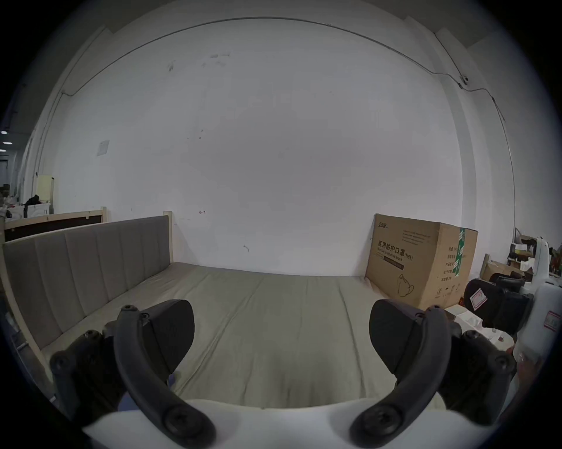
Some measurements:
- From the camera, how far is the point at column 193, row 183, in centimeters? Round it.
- 105 cm
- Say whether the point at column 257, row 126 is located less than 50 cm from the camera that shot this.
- no
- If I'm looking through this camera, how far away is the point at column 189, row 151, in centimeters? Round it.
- 102 cm
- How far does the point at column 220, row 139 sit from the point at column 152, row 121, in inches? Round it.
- 29 in
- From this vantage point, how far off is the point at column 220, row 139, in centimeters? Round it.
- 102 cm
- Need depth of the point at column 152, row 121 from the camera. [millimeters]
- 962 mm
